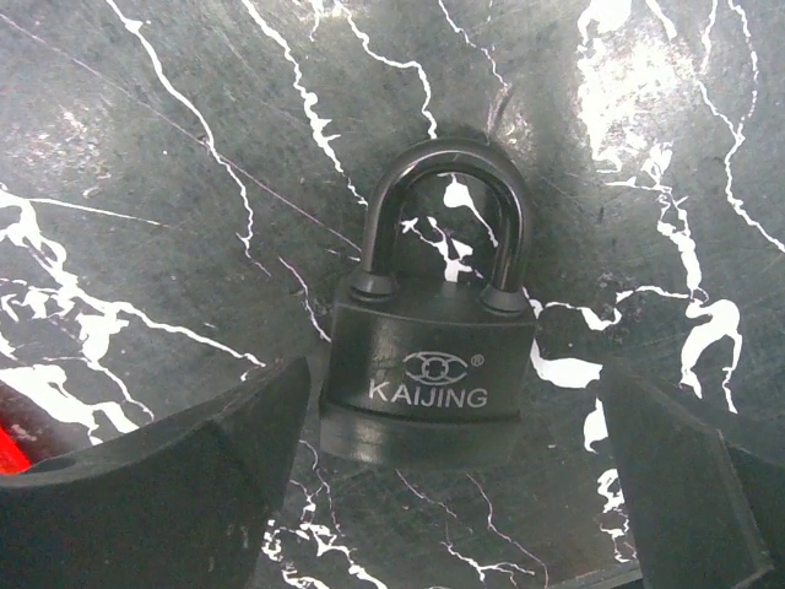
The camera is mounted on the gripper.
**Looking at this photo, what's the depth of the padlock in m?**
Approximately 0.131 metres

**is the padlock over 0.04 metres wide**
Yes

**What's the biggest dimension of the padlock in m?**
Approximately 0.086 metres

